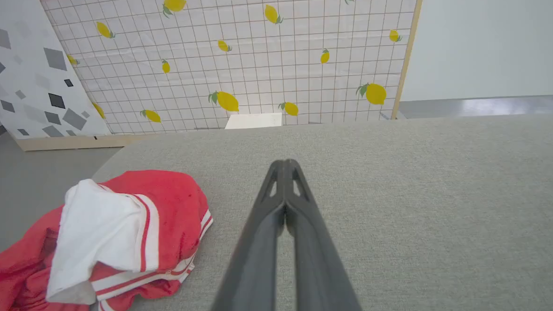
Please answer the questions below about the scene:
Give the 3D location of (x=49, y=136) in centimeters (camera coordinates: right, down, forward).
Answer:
(-108.6, -9.1, 104.9)

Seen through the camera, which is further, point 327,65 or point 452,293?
point 327,65

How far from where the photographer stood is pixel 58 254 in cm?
17.8

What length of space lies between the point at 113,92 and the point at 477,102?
1.666 meters

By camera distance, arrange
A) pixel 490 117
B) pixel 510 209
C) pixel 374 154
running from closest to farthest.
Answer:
pixel 510 209 → pixel 374 154 → pixel 490 117

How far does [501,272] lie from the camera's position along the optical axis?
19.6cm

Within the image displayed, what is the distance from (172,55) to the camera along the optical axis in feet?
2.687

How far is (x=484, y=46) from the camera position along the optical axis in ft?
3.096

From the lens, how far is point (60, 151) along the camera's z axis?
110.2 centimetres

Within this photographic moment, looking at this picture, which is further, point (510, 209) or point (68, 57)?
point (68, 57)

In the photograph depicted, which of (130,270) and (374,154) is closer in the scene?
(130,270)

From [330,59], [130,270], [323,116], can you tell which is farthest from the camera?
[323,116]

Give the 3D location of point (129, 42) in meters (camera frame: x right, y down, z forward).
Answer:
(-0.525, -0.403, 0.791)

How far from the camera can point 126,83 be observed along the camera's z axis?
885mm

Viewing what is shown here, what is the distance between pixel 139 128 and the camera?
1.011 meters

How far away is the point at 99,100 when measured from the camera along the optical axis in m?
0.933

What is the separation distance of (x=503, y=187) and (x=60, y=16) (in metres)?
1.235

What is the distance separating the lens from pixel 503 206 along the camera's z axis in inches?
9.78

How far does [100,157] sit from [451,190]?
1270mm

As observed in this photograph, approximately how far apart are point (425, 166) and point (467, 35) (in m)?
1.000

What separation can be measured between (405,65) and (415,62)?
0.781 feet

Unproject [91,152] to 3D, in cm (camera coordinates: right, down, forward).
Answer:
(-88.3, -1.4, 107.0)

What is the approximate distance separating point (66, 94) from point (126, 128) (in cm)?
25.9
